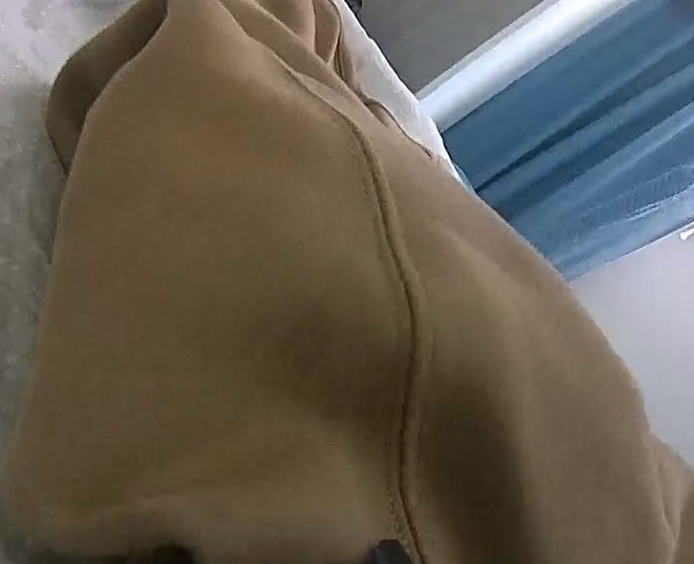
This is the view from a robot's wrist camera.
Relative to the camera, point (25, 427) sits at a depth of 14cm.
Depth-wise, of point (530, 207) and point (80, 445), the nearer is point (80, 445).
The camera is separated from point (604, 45) by 201cm.
